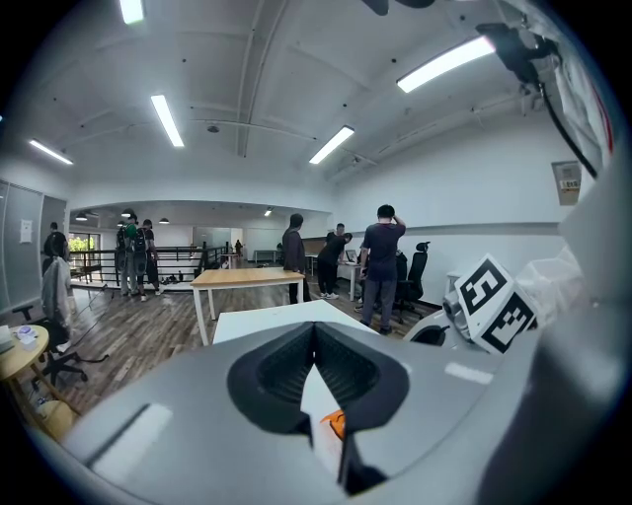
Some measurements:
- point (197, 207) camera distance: 392.8 cm
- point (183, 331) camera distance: 126.7 cm
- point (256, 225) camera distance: 444.2 cm
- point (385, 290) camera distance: 151.2 cm
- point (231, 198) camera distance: 280.6 cm
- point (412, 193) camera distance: 218.6 cm
